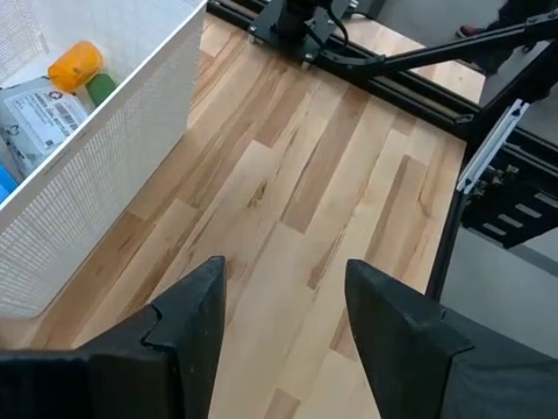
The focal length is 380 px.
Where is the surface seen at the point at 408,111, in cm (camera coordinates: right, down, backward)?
(22.6, -17.2, -67.3)

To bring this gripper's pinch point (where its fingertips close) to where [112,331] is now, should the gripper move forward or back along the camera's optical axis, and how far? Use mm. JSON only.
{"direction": "back", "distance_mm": 47}

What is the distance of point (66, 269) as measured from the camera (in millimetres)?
407

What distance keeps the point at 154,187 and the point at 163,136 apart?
0.076m

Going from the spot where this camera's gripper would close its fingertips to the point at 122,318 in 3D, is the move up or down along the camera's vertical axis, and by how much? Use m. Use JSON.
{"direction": "down", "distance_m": 0.107}

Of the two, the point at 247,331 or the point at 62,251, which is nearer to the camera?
the point at 62,251

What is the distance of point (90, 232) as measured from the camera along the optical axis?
40.9 cm

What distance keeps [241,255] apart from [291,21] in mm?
404

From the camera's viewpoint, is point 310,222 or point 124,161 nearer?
point 124,161

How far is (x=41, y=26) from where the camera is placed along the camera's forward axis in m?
0.523

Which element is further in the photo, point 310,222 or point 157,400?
point 310,222

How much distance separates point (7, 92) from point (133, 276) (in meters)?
0.286

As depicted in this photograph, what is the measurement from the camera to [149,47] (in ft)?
1.515

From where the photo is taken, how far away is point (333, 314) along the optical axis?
0.486m

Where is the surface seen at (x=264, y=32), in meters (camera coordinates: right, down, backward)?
(-0.026, -0.305, -0.648)

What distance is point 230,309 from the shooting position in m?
0.460

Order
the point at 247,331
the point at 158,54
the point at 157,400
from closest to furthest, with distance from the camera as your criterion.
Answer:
the point at 157,400 < the point at 158,54 < the point at 247,331

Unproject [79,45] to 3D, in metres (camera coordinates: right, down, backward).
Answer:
(-0.270, -0.221, -0.492)

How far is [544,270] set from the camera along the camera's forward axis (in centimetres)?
173.6

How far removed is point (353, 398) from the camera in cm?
44.9

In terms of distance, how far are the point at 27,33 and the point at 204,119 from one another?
27.8 centimetres

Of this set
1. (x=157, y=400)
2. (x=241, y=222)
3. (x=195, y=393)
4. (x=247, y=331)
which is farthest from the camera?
(x=241, y=222)

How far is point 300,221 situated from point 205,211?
13.4 centimetres

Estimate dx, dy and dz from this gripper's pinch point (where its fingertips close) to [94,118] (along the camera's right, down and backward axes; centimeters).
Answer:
(-14.8, -9.1, -17.5)

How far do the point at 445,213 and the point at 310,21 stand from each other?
0.390 m

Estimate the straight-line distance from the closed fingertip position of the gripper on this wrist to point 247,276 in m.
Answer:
0.381

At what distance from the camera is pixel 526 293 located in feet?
5.445
